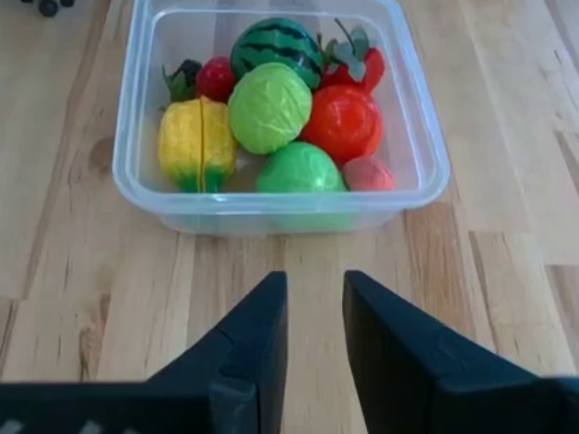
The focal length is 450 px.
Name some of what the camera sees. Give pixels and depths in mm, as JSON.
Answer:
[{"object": "striped green ball", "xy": [278, 45], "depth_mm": 275}]

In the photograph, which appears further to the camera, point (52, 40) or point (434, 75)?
point (434, 75)

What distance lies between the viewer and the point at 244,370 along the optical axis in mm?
62

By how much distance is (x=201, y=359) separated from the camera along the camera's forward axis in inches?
2.53

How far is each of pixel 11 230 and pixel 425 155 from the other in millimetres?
244

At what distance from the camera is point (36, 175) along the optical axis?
28.1cm

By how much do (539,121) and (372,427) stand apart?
0.356 m

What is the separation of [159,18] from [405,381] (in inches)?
11.32

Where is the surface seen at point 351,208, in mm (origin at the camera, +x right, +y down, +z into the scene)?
(29, -4, 215)

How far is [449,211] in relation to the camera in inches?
12.18

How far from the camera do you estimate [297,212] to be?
0.706 ft

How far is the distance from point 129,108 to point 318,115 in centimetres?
11.0

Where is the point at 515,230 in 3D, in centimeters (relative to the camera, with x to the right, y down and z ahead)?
(15.3, 0.9, 30.8)

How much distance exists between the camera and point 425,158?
0.245 metres

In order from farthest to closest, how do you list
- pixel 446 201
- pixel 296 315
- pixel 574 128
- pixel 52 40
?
pixel 574 128 → pixel 52 40 → pixel 446 201 → pixel 296 315

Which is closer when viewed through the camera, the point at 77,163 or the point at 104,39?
the point at 77,163

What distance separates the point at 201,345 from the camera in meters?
0.069

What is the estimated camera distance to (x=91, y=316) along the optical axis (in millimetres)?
243
